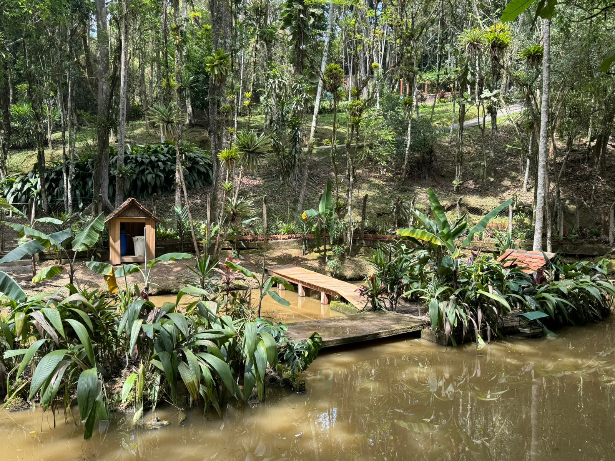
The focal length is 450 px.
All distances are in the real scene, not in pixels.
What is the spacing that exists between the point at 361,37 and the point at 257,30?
3.86 meters

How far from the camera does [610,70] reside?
40.2 feet

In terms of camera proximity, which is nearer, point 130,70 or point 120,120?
point 120,120

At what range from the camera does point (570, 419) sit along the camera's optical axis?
14.0 feet

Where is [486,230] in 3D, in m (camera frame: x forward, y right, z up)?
(15.32, 6.03, 0.01)

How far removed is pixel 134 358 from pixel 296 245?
9032mm

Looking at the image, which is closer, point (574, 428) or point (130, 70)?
point (574, 428)

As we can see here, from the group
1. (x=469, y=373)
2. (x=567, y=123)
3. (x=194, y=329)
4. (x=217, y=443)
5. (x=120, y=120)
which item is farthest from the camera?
(x=567, y=123)

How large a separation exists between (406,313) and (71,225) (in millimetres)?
9831

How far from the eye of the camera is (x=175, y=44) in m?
17.5

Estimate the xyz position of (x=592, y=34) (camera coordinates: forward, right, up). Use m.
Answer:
(11.41, 7.18, 4.93)

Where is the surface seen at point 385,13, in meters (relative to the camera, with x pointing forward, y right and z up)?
(18.61, 3.21, 8.92)

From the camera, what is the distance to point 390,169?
69.7ft

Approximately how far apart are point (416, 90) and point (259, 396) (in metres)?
20.5

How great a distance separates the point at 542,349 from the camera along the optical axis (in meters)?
6.39

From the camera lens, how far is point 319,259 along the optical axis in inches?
506

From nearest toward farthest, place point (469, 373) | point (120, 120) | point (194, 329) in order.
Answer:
1. point (194, 329)
2. point (469, 373)
3. point (120, 120)

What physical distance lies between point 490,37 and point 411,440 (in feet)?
32.9

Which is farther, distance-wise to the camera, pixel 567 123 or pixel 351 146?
pixel 351 146

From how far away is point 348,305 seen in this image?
28.2ft

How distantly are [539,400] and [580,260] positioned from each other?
9355mm

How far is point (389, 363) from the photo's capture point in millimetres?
5855

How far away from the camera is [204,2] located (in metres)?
32.6
